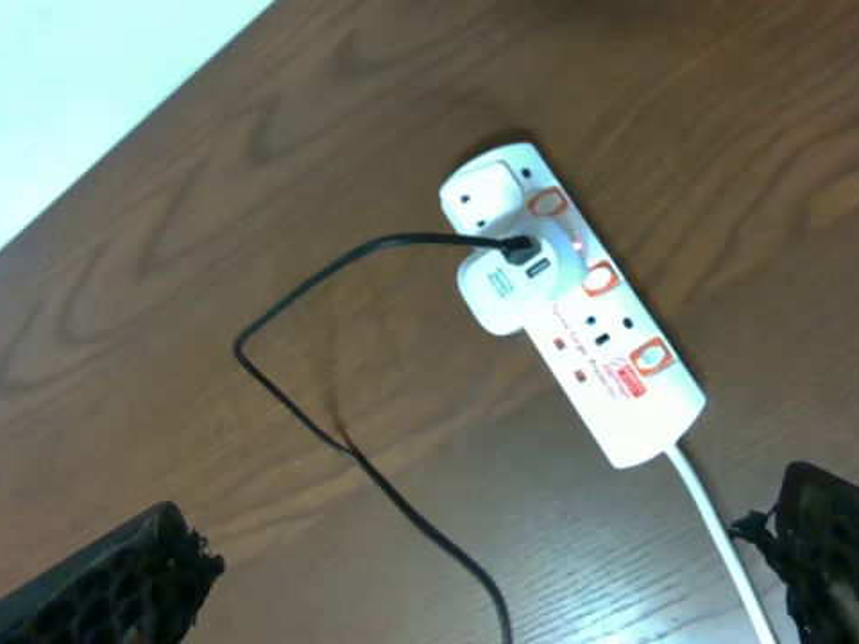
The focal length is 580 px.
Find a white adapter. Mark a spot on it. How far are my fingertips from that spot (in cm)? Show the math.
Where the fingertips would meet: pixel (460, 532), depth: about 9.5 cm
White adapter: pixel (557, 294), depth: about 32.4 cm
Forward = object depth - fingertip depth = 32.4 - 9.5 = 22.9 cm
Right of the fingertips: about 5.4 cm
Down from the fingertips: about -4.9 cm
Total distance = sqrt(forward^2 + right^2 + down^2) = sqrt(22.9^2 + 5.4^2 + (-4.9)^2) = 24.0 cm
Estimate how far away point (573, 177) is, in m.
0.370
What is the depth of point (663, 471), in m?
0.351
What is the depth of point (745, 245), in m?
0.339
